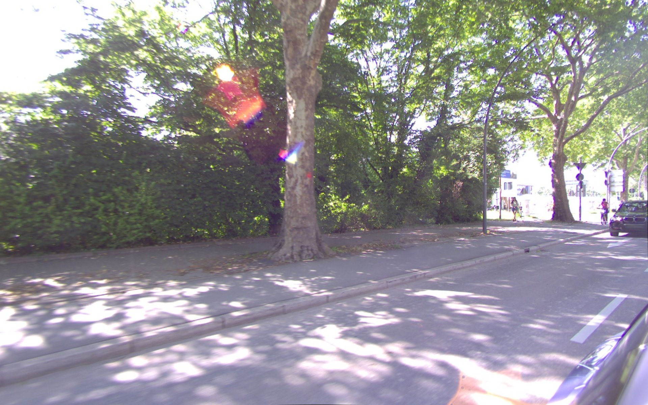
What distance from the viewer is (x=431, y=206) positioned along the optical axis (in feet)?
61.6

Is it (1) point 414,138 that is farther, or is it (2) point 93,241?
(1) point 414,138

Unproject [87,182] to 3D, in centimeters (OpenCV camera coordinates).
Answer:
(-574, -38, 830)

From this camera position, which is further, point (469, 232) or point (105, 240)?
point (469, 232)

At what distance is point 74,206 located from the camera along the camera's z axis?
25.5 ft

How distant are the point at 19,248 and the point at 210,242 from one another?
4.33 m

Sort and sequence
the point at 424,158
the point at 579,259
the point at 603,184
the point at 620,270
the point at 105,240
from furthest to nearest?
the point at 603,184
the point at 424,158
the point at 579,259
the point at 105,240
the point at 620,270

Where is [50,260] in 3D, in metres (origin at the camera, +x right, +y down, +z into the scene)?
(-6.10, 1.35, 7.59)

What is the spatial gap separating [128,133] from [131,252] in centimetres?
300

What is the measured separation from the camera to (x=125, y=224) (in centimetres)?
865

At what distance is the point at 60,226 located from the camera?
7.79 m

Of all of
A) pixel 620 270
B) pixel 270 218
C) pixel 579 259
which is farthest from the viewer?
pixel 270 218

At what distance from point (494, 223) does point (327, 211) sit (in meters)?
12.0

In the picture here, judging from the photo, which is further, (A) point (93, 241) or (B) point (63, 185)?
(A) point (93, 241)

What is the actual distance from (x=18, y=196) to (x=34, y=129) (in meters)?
1.59

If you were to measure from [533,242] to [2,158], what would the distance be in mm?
16052

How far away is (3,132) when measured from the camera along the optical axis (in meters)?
7.47

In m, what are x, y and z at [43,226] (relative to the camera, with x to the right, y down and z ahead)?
(-6.26, 0.60, 7.58)

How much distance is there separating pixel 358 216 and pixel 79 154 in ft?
33.9

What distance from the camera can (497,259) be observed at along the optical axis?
9.22 meters

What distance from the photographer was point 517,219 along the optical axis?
2370cm

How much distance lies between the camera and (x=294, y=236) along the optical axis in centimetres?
776

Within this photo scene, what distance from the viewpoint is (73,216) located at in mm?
7887
